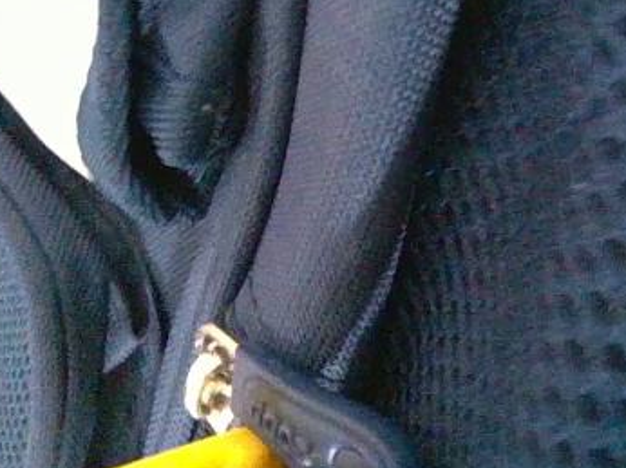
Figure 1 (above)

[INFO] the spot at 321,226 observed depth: 82 mm
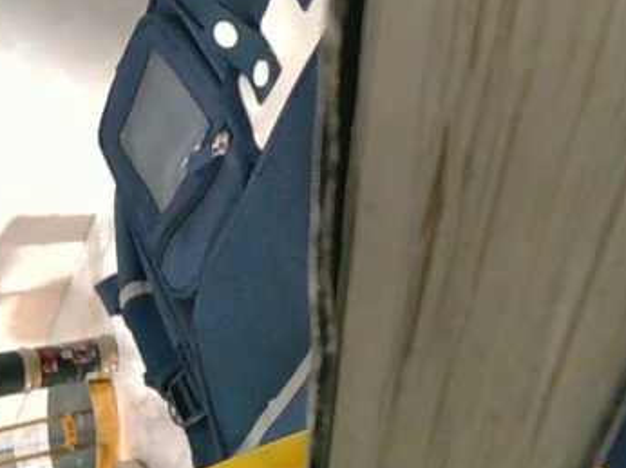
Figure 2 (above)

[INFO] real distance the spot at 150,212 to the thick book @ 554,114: 435 mm
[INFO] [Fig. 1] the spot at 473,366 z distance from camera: 72 mm
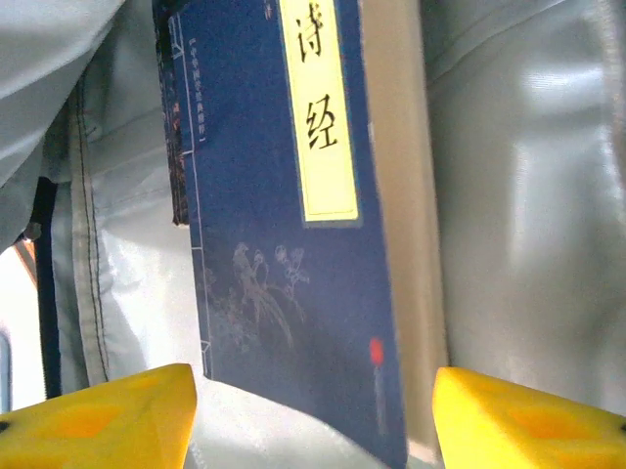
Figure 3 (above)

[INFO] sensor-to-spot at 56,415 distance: 67 mm
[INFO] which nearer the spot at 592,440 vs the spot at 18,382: The spot at 592,440
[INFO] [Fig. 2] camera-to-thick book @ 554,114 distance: 50 mm
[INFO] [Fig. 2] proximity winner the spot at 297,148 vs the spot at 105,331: The spot at 297,148
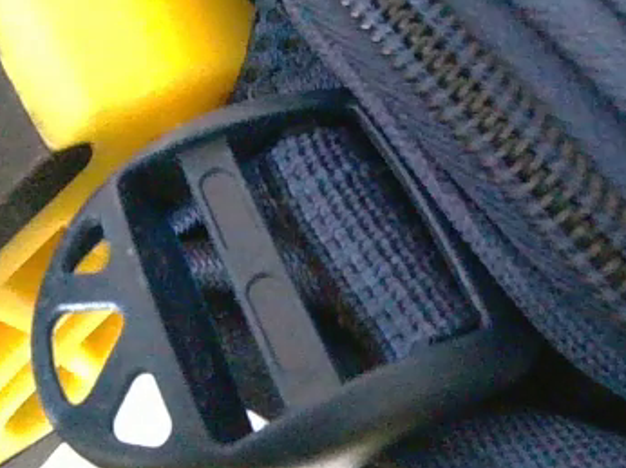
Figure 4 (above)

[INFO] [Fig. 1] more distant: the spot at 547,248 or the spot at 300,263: The spot at 300,263
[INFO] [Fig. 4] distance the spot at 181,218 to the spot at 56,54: 19 mm
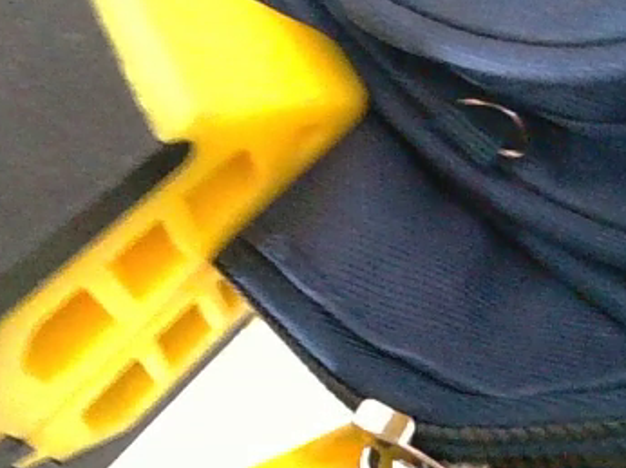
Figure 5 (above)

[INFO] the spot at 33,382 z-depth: 77 mm
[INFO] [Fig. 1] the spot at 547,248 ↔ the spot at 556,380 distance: 12 mm
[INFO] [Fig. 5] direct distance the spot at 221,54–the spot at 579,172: 44 mm
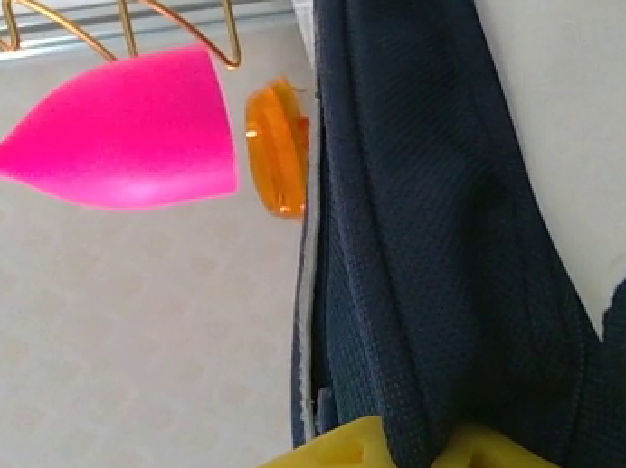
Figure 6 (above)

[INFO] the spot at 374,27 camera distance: 111 mm
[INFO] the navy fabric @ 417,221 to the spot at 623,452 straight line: 36 mm
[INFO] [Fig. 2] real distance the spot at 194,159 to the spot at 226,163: 36 mm
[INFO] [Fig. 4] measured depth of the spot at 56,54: 68 mm
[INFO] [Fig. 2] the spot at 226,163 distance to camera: 397 mm
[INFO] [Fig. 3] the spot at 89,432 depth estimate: 72 mm
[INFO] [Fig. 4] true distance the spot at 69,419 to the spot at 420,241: 35 mm
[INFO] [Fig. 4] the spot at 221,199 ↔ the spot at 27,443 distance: 46 mm
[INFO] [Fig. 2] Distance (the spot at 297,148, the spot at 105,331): 442 mm
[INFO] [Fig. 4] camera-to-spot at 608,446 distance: 60 mm
